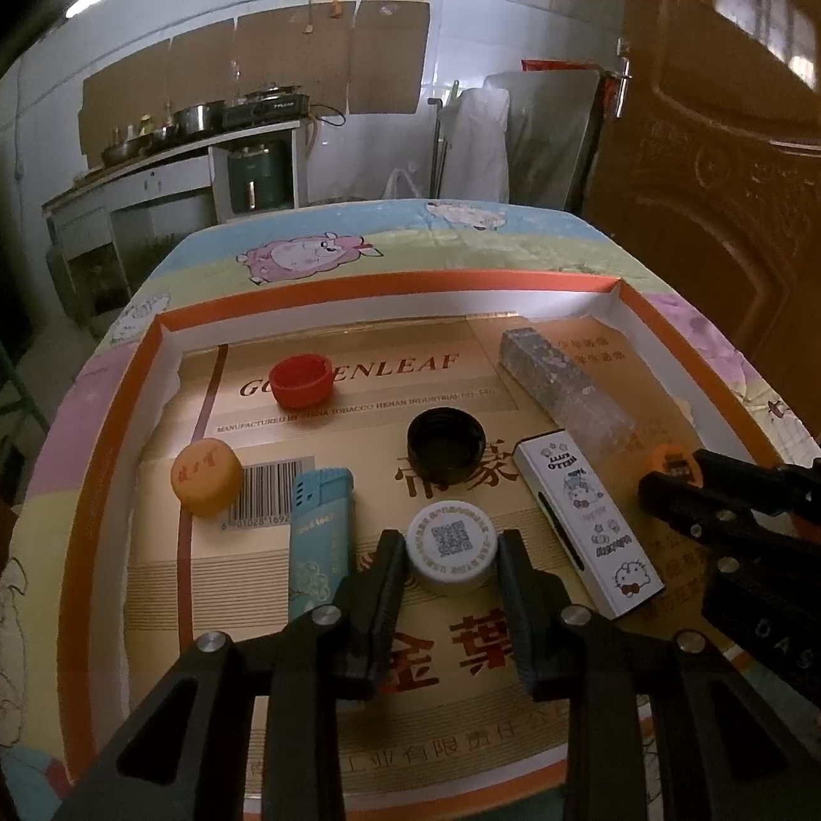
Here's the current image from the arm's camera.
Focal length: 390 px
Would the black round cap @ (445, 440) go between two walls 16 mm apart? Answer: no
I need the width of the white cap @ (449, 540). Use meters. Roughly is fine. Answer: 0.03 m
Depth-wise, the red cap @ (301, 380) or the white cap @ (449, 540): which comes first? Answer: the white cap
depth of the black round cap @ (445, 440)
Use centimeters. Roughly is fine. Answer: 15 cm
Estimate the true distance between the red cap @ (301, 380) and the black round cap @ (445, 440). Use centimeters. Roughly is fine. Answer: 8 cm
